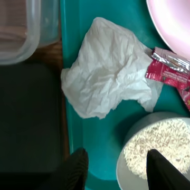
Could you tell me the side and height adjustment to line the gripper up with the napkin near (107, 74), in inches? Left by 0.4 inches and up by 0.8 inches.
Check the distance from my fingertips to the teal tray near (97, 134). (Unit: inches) Around 5.0 inches.
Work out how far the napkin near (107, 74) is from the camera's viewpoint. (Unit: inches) Around 6.2 inches.
